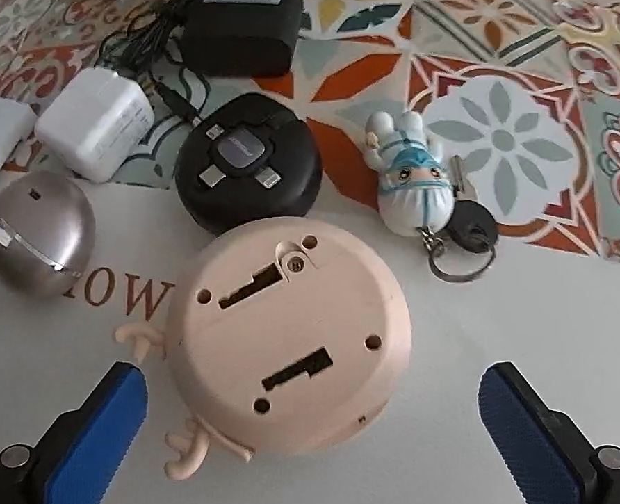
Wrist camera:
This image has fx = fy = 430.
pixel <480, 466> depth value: 12 cm
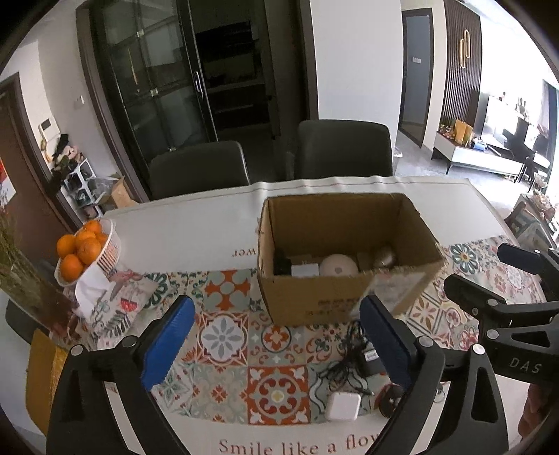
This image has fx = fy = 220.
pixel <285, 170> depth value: 176 cm
